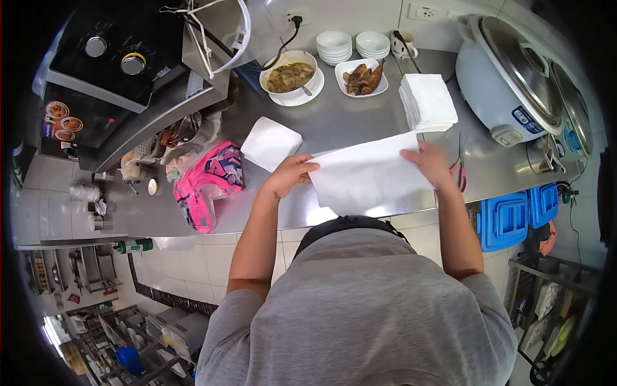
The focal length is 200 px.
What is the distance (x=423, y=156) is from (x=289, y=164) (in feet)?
0.953

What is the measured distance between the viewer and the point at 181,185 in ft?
1.839

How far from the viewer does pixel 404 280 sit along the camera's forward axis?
0.199 m

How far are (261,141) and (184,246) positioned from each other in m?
1.096

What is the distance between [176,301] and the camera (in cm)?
167.9

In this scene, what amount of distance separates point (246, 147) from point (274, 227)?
286mm

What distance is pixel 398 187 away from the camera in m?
0.342

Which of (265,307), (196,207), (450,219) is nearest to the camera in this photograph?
(265,307)

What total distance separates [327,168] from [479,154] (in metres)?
0.541

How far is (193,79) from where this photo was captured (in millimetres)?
207

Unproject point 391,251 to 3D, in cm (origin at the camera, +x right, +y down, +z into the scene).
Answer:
(13.8, 9.1, 31.0)

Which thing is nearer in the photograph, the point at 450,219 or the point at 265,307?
the point at 265,307

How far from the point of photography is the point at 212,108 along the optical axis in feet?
2.085

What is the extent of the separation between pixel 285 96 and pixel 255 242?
1.381 feet

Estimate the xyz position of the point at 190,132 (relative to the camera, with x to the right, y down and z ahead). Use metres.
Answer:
(-0.457, -0.250, 0.617)

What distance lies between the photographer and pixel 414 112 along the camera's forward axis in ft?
1.486

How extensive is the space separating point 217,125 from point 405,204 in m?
0.694

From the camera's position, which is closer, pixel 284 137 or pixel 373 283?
pixel 373 283

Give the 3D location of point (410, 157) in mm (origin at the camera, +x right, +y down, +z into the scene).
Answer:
(207, -84, 371)

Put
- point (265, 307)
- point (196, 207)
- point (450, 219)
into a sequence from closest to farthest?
point (265, 307) < point (450, 219) < point (196, 207)

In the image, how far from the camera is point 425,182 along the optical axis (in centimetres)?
33.5

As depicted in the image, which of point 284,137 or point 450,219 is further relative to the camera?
point 284,137

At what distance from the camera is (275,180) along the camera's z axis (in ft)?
1.331
